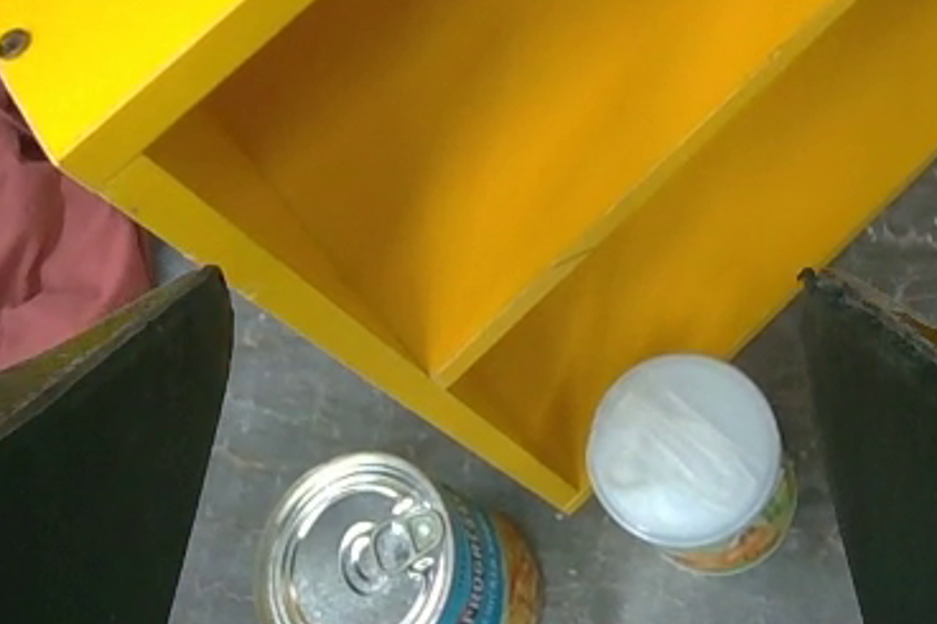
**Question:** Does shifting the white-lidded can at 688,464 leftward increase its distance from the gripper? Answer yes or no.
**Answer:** no

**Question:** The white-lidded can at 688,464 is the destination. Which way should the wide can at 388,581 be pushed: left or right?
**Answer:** right

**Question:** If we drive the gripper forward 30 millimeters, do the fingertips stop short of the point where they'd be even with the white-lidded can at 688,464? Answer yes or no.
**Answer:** yes

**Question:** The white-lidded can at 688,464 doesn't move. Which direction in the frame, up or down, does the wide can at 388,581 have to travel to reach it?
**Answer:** up

